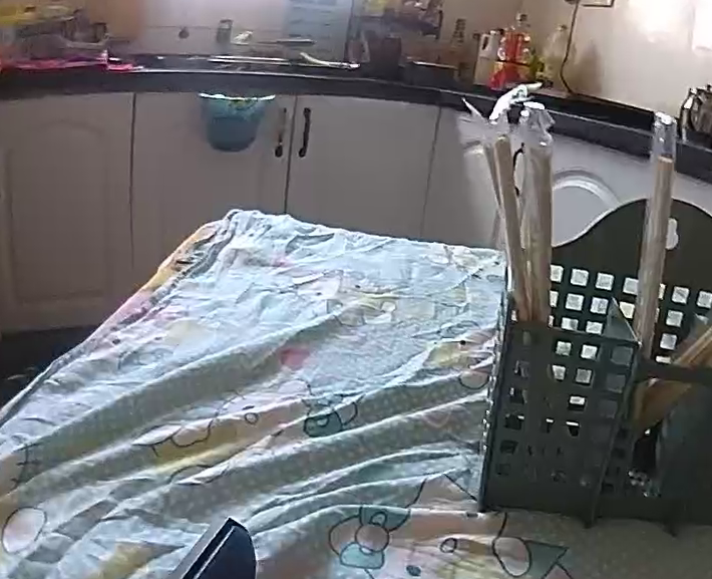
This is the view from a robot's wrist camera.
1. Please tell me the depth of the surface at (195, 422) as seen from the camera.
Depth: 0.35 metres.
2. depth of the surface at (0, 234) relative to the surface at (275, 482), how much more
by 1.04 metres
3. What's the length of the vector from the surface at (550, 24) to the surface at (199, 19)?
1.21 metres
